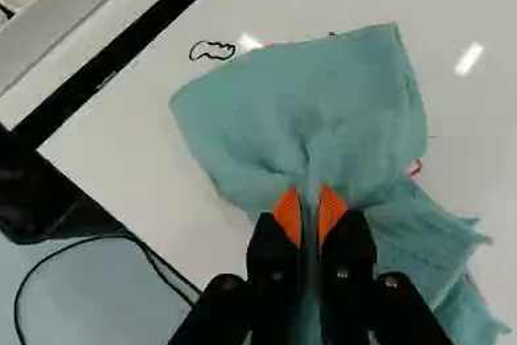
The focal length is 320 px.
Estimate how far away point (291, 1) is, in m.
0.284
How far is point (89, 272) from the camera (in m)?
0.923
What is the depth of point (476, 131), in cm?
24.3
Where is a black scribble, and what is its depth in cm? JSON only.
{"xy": [217, 50], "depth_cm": 26.5}
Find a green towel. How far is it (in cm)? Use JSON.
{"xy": [243, 123], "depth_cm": 21.4}
